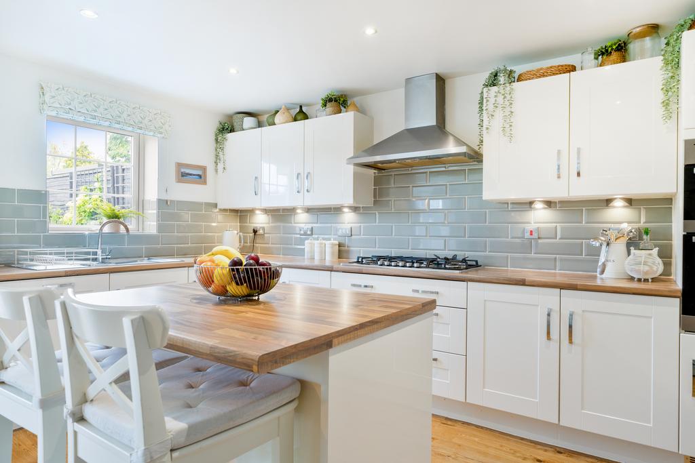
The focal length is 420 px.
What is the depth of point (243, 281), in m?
1.500
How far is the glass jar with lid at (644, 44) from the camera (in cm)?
240.6
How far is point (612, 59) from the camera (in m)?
2.477
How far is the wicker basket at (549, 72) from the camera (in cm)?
265.6
